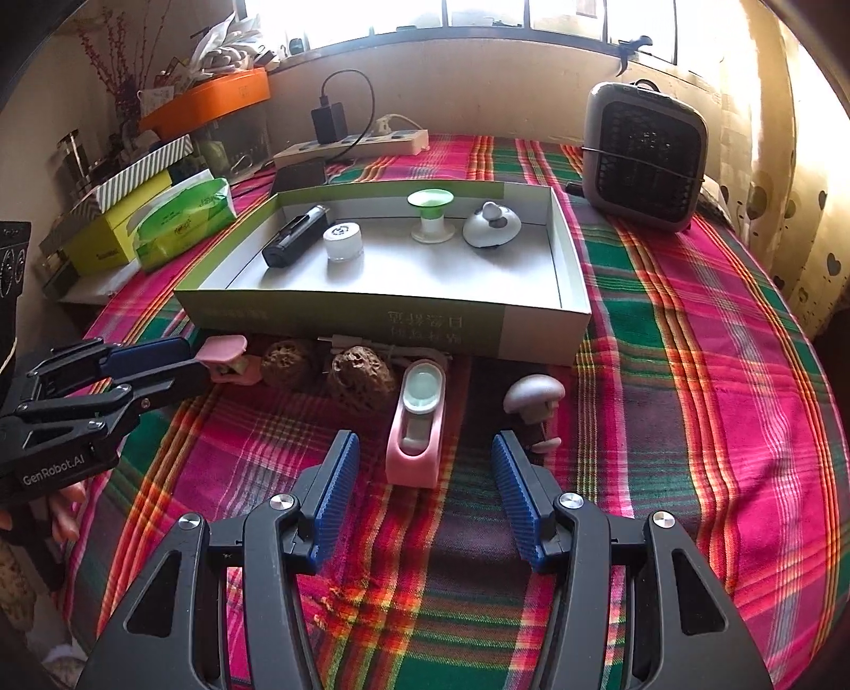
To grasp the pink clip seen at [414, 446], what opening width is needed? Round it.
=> 2 cm.
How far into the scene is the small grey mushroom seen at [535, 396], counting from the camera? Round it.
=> 12 cm.
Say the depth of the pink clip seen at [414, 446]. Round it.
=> 11 cm.
